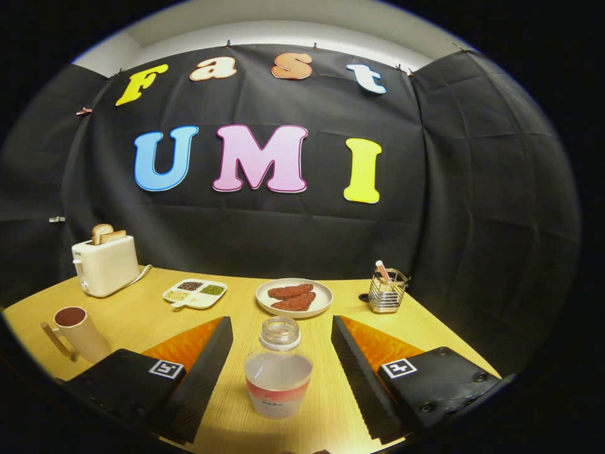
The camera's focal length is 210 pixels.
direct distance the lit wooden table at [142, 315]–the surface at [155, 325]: 0.06 metres
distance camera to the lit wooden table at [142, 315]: 0.32 metres
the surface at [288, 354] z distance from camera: 0.12 metres
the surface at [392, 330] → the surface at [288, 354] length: 0.35 metres
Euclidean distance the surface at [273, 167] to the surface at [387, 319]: 0.65 metres
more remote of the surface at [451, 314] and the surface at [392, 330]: The surface at [451, 314]
